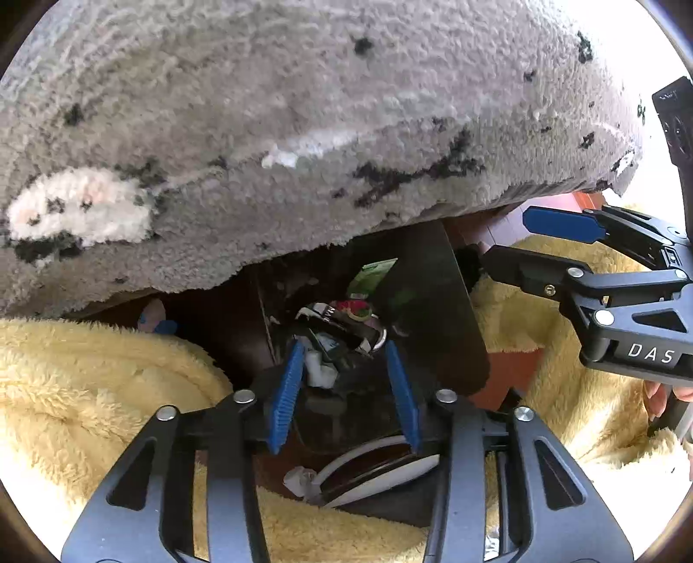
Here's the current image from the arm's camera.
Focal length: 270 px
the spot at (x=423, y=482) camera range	0.213 m
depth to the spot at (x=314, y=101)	0.080 m
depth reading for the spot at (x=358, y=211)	0.170 m
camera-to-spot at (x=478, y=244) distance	0.471 m
